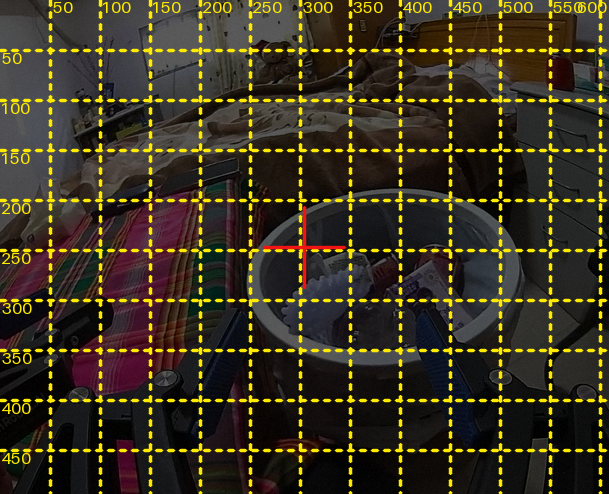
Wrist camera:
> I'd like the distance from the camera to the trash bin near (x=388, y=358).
Roughly 0.178 m
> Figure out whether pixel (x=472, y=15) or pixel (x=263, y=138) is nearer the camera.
Pixel (x=263, y=138)
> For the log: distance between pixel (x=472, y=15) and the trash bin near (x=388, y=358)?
Roughly 1.675 m
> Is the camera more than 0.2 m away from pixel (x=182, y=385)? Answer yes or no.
No
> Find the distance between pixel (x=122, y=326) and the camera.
Roughly 0.261 m
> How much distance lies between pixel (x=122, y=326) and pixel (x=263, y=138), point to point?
Roughly 0.634 m
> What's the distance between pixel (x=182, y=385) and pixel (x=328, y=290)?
Roughly 0.151 m
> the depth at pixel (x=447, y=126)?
Roughly 0.715 m
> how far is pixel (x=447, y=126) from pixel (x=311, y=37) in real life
Roughly 2.097 m
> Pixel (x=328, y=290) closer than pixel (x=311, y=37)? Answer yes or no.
Yes
